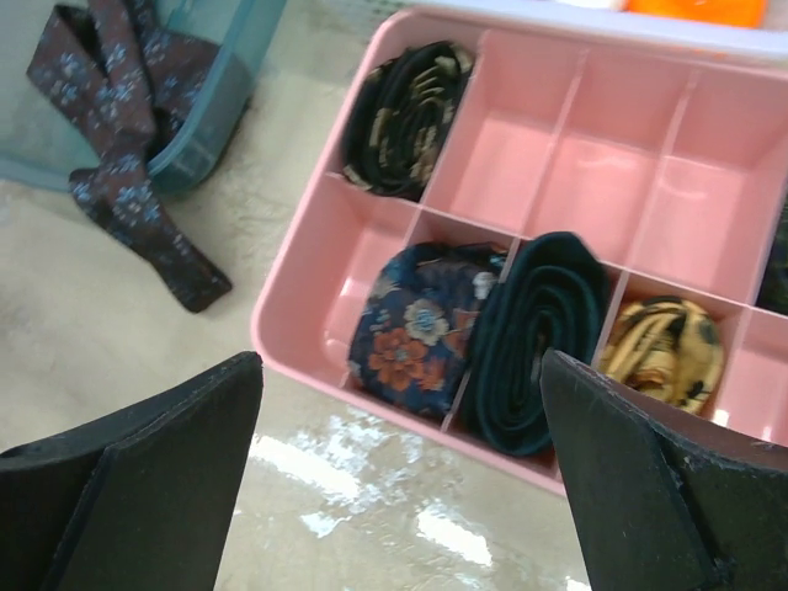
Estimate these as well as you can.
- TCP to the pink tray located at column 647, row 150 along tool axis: 201mm.
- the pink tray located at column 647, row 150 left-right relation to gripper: Right.
